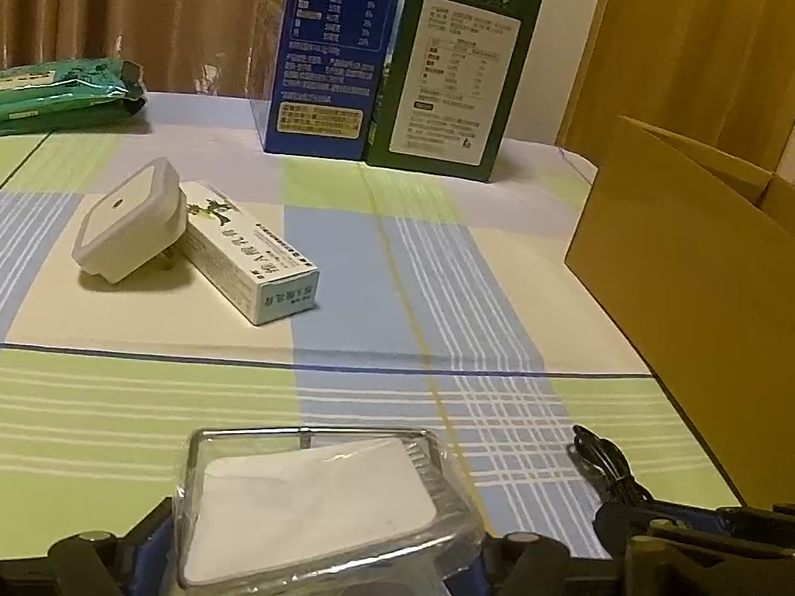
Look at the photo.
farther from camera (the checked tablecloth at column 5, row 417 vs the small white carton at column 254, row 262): small white carton
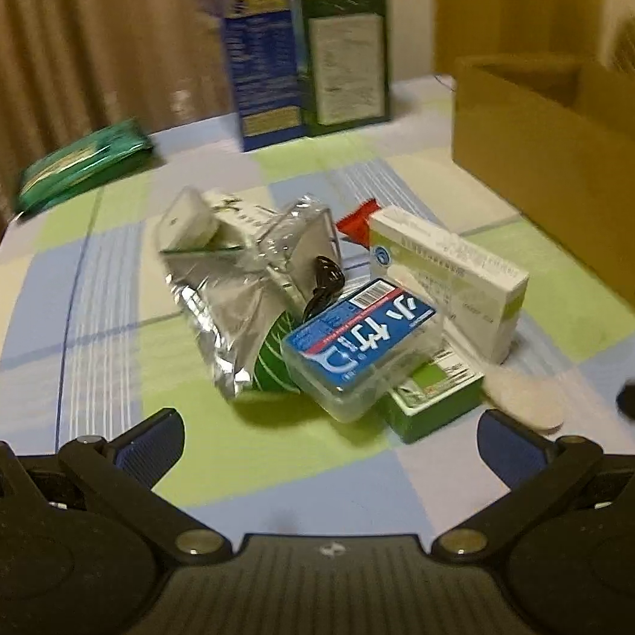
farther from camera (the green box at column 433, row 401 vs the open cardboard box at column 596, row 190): open cardboard box
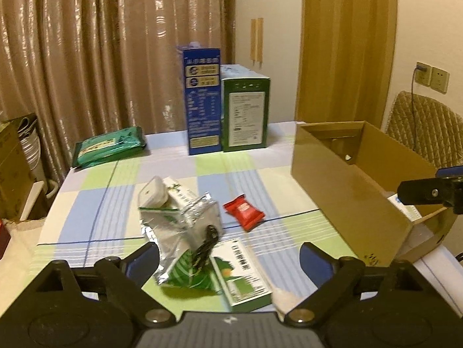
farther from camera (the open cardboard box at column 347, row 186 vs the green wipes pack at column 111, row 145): green wipes pack
